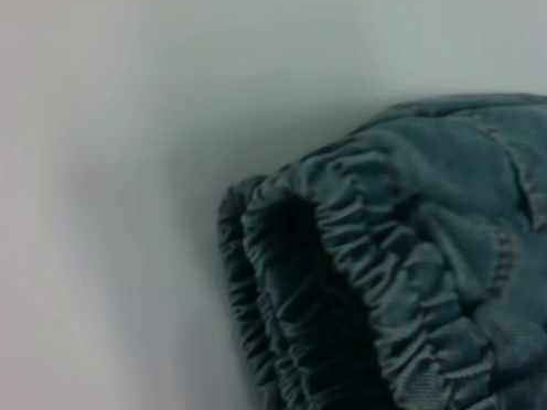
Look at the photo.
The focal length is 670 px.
So is pixel (275, 38) further from the camera than 100 mm, would you say? -> Yes.
the depth at pixel (162, 256)? Report lengths in millimetres. -> 220 mm.
Estimate how far from the lens pixel (55, 78) is. Report lengths in millimetres. -> 225 mm.
Tell me the distance from the camera to pixel (150, 273). Report lengths in millimetres. -> 215 mm.
Pixel (183, 98) vs pixel (39, 185): is the first one nearer the camera? -> No.
depth from camera for pixel (312, 12)
Report lengths in millimetres. -> 304 mm.
